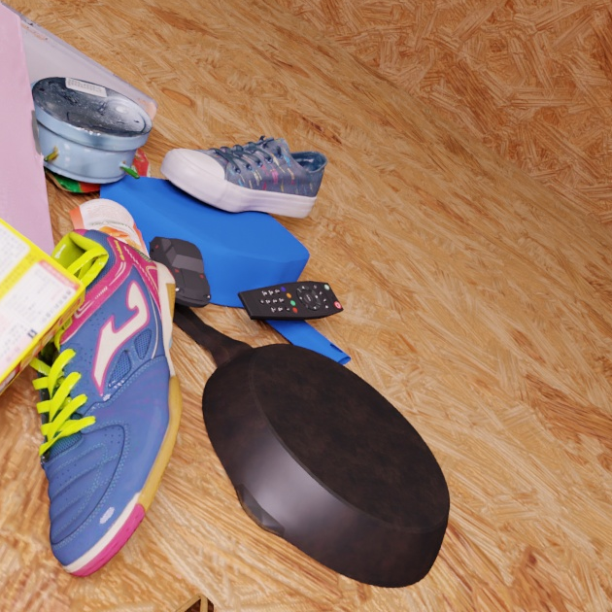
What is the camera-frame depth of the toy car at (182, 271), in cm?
75.9
